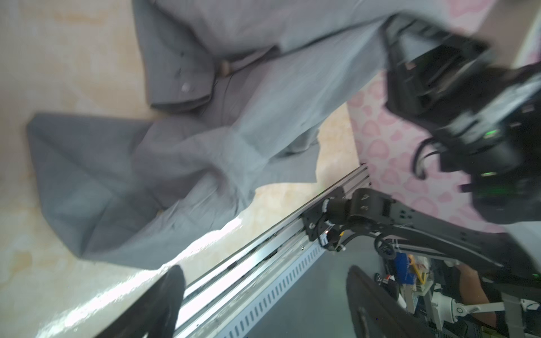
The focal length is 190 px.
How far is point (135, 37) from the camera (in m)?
0.27
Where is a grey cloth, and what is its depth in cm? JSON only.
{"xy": [188, 164], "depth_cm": 20.2}
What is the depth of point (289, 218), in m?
0.43
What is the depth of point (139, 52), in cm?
26.6
